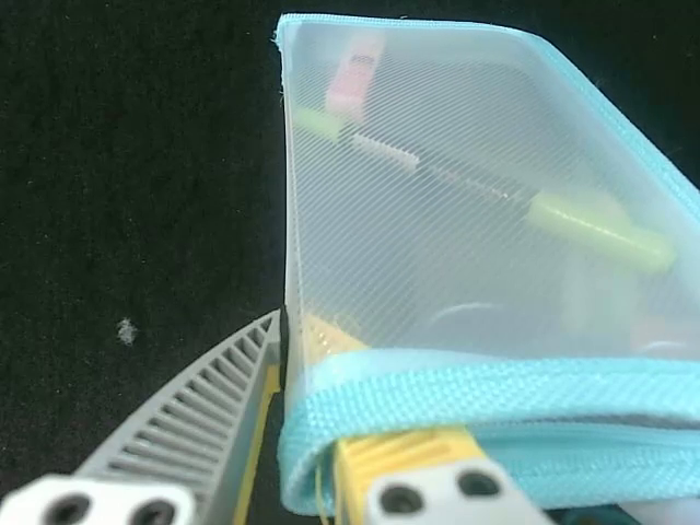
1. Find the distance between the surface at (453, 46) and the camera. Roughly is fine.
0.25 meters
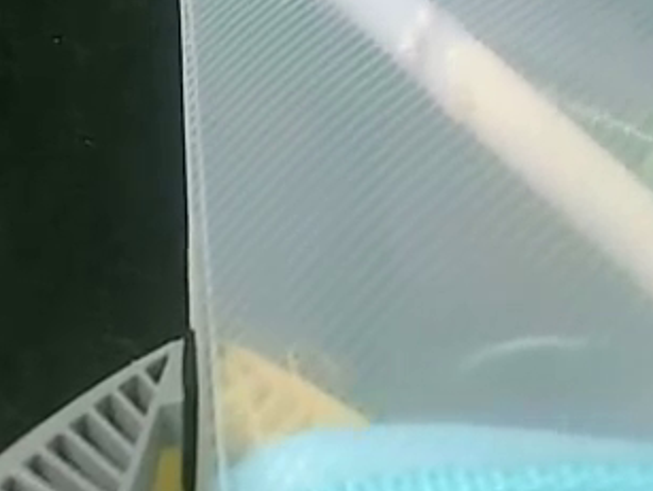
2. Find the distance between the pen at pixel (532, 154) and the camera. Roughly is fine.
0.20 meters
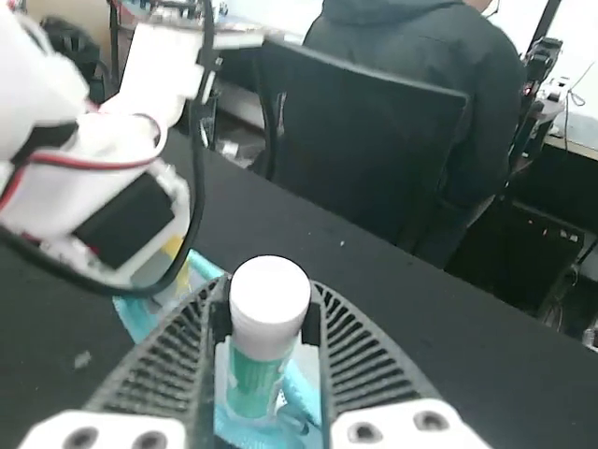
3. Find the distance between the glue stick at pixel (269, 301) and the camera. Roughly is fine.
0.12 meters
